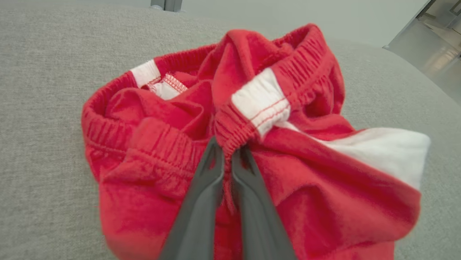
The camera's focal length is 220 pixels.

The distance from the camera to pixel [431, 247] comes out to seventeen centimetres.
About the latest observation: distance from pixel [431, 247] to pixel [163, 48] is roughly twenty-nine centimetres
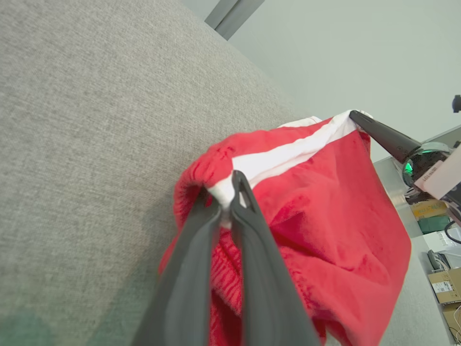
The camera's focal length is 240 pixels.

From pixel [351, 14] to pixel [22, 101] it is sixty-nine centimetres.
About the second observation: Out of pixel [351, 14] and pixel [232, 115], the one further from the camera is pixel [351, 14].
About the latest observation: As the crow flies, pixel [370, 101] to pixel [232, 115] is seventy-eight centimetres.
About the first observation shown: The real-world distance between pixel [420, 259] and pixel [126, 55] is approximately twenty-nine centimetres.
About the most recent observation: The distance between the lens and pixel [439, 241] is two hundred sixty-six centimetres.
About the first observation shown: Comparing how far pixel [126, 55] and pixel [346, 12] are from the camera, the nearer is pixel [126, 55].
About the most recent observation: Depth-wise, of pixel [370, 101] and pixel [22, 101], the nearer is pixel [22, 101].
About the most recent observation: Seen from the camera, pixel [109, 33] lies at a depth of fourteen centimetres.
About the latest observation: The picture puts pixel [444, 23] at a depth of fifty-eight centimetres.
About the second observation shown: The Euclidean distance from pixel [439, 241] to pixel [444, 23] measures two hundred ninety-seven centimetres.
